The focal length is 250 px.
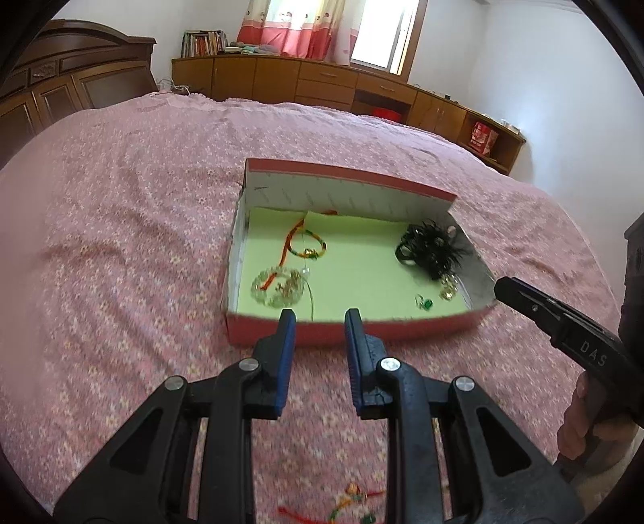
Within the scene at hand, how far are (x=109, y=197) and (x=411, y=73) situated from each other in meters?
2.89

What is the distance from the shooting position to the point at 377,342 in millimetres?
92

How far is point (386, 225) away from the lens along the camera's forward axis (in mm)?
306

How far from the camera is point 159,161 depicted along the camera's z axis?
354 millimetres

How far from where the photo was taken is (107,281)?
0.18m

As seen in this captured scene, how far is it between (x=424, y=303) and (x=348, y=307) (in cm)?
9.0

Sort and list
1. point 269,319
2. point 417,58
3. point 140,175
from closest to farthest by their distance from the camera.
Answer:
point 269,319 → point 140,175 → point 417,58

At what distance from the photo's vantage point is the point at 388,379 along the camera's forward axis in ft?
0.23

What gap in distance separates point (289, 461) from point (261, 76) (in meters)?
2.28

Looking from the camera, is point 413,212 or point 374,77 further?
point 374,77

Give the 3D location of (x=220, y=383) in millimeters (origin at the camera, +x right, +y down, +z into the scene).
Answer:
(-31, 40, 66)

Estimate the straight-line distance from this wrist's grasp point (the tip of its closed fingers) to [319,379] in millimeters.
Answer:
75

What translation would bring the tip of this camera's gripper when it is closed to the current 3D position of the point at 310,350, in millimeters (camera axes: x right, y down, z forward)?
(-6, 41, 60)

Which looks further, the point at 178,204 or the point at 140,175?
the point at 140,175

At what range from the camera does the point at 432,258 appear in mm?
271

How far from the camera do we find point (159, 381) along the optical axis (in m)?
0.14

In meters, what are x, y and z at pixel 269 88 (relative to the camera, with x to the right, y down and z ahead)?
(-0.408, -1.429, 1.708)

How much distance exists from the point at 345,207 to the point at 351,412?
22.2 centimetres

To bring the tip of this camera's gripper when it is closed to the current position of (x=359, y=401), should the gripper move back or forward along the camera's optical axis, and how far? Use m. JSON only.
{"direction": "back", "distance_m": 0.062}

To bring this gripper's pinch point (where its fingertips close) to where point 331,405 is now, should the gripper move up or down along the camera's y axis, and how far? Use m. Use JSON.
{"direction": "down", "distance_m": 0.076}

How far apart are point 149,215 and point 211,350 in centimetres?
19.3

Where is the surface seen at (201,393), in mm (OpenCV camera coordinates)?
(-39, 45, 67)

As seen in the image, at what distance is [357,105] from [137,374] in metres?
2.46

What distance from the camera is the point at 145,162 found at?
13.57 inches

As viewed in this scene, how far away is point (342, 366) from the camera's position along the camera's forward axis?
0.19 m

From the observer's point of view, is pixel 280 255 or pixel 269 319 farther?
pixel 280 255

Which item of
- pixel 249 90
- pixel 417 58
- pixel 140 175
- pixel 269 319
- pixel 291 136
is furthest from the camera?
pixel 417 58
